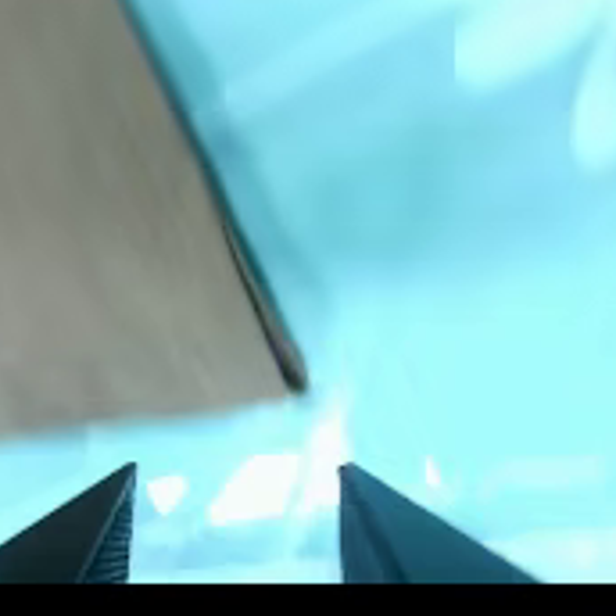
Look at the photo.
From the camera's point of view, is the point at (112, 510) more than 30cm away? no
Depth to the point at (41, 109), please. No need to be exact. 22cm
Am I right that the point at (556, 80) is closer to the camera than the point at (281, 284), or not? yes
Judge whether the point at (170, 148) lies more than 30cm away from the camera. no
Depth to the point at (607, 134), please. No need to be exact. 17cm
